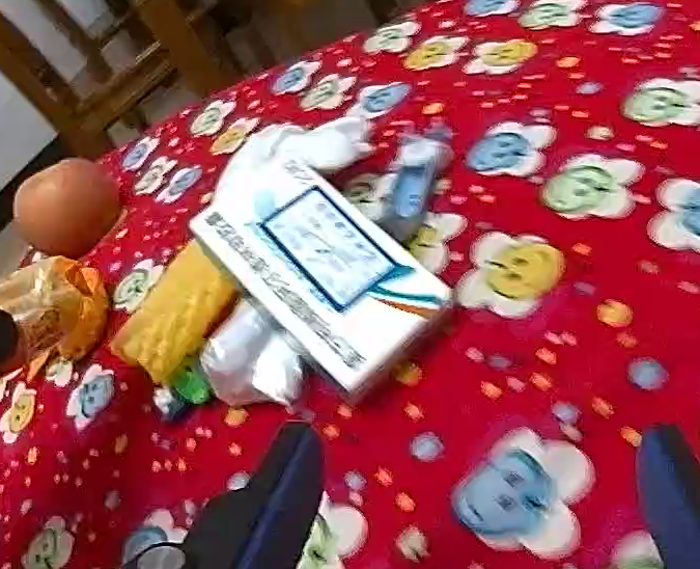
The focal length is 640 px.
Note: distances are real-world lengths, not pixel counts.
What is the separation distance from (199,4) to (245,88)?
1.073 metres

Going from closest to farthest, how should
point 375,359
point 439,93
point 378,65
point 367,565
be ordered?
1. point 367,565
2. point 375,359
3. point 439,93
4. point 378,65

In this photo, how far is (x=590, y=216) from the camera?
22.3 centimetres

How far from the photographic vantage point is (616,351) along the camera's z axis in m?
0.183

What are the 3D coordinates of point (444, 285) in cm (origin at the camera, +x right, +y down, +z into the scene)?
(3.5, 0.0, 23.7)

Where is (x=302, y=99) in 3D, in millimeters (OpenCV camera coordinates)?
(-34, -118, 404)

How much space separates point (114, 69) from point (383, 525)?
194.0 centimetres

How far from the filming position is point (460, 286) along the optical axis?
0.762 feet

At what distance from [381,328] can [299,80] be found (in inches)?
10.57

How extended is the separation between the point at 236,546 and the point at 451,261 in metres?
0.175

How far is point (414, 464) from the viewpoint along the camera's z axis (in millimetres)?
195

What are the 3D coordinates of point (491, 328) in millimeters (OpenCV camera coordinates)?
(48, 15, 214)

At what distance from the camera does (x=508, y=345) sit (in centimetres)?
20.6

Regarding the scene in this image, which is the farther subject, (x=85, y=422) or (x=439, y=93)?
(x=439, y=93)

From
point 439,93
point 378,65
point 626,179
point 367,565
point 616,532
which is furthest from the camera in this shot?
point 378,65

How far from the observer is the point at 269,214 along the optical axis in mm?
231

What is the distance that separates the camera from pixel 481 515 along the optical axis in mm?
171

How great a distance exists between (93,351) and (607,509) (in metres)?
0.275

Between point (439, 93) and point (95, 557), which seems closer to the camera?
point (95, 557)

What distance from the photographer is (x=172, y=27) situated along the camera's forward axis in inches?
46.15

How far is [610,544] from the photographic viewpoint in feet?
0.489

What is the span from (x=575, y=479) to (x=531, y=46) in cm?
24.5
